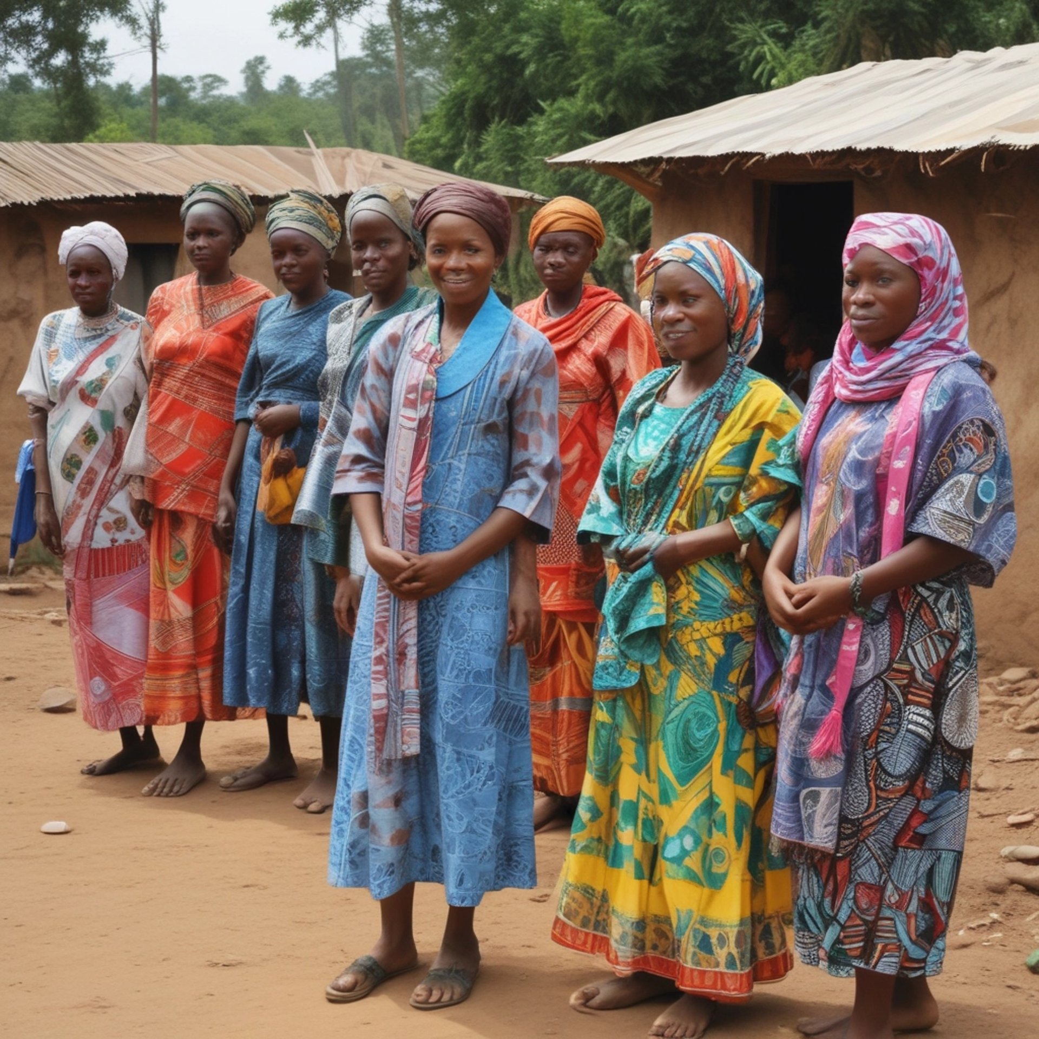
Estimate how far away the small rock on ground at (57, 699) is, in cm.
741.4
